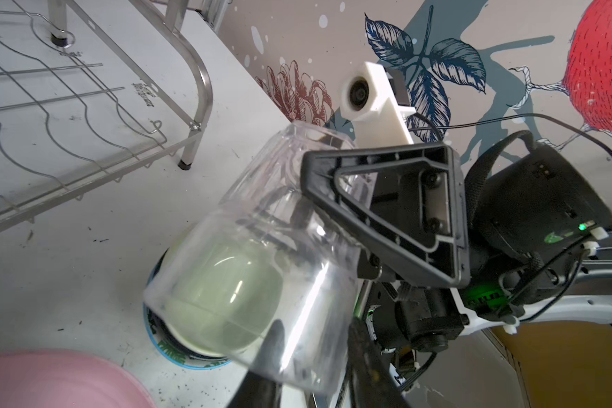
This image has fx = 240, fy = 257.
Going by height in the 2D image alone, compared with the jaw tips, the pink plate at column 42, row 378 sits lower.
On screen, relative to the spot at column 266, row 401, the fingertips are higher.
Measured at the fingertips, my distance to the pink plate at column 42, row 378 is 21.1 cm.
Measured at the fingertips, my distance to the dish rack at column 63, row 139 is 35.9 cm.
